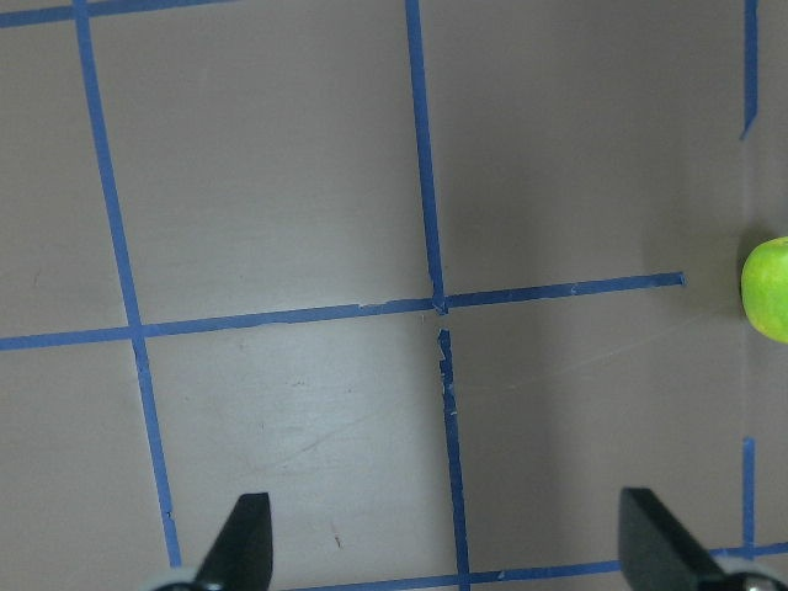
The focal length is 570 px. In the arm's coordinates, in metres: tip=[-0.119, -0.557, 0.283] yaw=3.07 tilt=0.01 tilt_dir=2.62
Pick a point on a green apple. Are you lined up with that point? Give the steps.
Green apple: at (765, 273)
Going straight down, the gripper lands at: (413, 327)
Error right in the image ≈ 0.248 m
Error up in the image ≈ 0.042 m
Image right, in the arm's axes = (cos(yaw), sin(yaw)) = (cos(3.07), sin(3.07)) = (-0.997, 0.072)
Image up, in the arm's axes = (-sin(yaw), cos(yaw)) = (-0.072, -0.997)
Move = error right · image right + error up · image up = 0.248 · (-0.997, 0.072) + 0.042 · (-0.072, -0.997) = (-0.250, -0.024) m
New position = tip + move = (-0.119, -0.557) + (-0.250, -0.024) = (-0.369, -0.581) m
Distance to move = √((-0.250)² + (-0.024)²) = 0.251 m
Lined up (within 0.02 m)? 0.251 ≥ 0.02, so no
